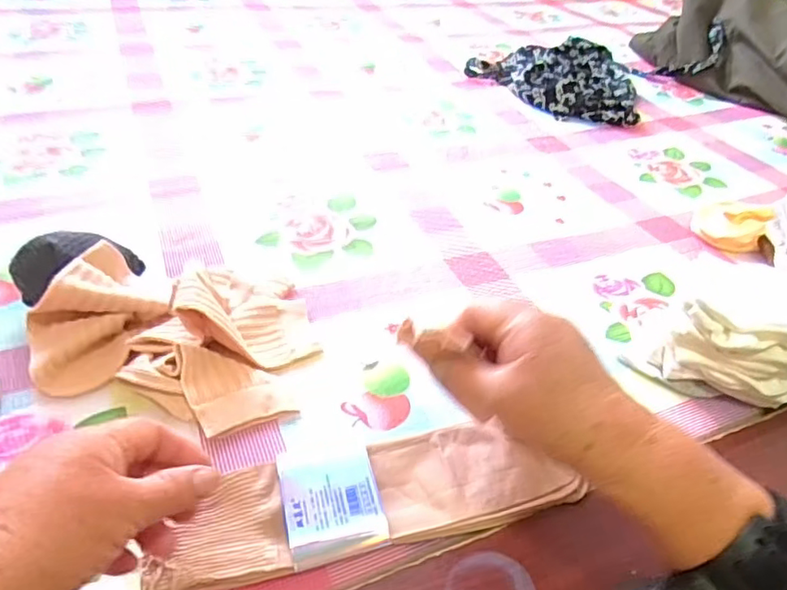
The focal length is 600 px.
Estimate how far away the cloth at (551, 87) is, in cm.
102.9
